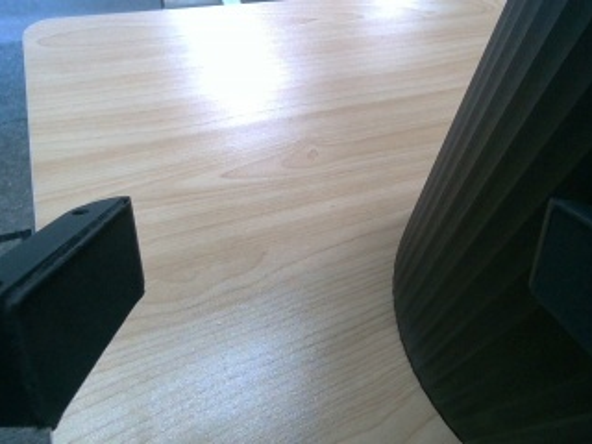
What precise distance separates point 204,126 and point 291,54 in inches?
4.51

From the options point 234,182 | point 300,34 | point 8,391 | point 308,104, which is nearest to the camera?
point 8,391

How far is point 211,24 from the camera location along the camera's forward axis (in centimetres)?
35.2

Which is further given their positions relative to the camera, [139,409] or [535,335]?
[139,409]

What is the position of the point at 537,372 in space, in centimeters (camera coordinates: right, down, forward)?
(6.7, 4.2, 10.7)

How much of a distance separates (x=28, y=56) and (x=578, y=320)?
14.44 inches

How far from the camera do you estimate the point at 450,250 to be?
0.470 ft

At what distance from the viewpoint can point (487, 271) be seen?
0.12 metres

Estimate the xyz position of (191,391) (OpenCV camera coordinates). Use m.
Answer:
(-0.046, 0.075, 0.178)

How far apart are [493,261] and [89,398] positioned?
0.17 meters

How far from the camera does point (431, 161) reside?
0.913 ft

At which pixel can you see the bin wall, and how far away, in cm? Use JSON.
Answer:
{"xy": [522, 185], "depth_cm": 9.5}

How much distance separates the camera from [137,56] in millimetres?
315

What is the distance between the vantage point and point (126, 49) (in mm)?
319

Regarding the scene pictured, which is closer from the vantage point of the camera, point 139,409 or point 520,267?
point 520,267

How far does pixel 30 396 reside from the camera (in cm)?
6.0

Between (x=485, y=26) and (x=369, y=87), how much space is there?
0.613 ft

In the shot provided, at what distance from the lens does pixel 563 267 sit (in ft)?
0.25
